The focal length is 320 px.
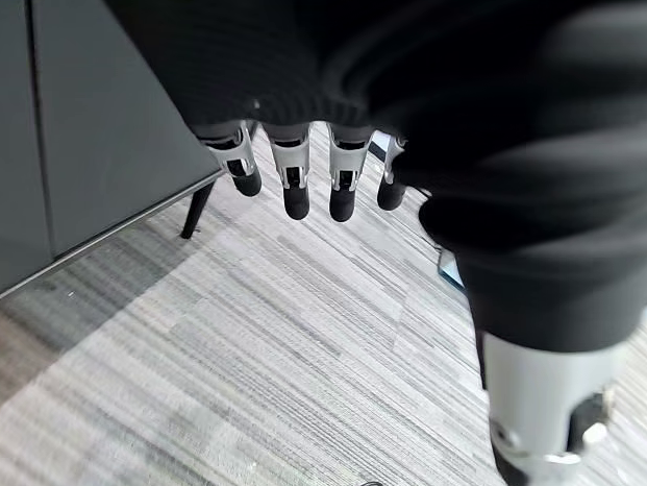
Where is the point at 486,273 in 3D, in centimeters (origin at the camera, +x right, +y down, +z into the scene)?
(3.6, 0.7, 7.2)

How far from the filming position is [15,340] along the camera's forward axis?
497 millimetres

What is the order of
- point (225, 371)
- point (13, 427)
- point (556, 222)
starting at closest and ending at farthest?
1. point (556, 222)
2. point (13, 427)
3. point (225, 371)

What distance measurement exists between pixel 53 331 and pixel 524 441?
0.663m

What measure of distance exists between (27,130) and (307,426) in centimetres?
61.3

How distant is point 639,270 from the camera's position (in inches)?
2.40

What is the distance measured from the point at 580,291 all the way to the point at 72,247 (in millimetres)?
448

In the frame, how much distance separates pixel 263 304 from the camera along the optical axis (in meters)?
0.753

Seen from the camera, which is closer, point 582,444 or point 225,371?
point 582,444

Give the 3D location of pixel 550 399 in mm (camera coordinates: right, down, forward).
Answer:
(59, 41, 81)

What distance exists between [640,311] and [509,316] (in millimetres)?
33

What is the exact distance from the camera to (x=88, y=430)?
472 millimetres

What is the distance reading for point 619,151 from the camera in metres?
0.054

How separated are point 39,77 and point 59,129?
4.6 centimetres

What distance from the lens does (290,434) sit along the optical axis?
60.2 cm

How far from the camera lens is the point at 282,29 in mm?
73

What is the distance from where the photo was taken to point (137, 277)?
0.649 metres

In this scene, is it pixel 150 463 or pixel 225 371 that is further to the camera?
pixel 225 371

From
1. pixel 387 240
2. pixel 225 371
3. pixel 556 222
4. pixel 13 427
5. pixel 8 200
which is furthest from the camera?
pixel 387 240

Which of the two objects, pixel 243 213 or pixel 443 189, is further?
pixel 243 213

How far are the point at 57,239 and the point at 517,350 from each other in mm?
407

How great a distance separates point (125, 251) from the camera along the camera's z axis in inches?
26.41

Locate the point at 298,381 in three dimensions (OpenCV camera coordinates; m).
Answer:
(-0.053, 0.293, 0.678)
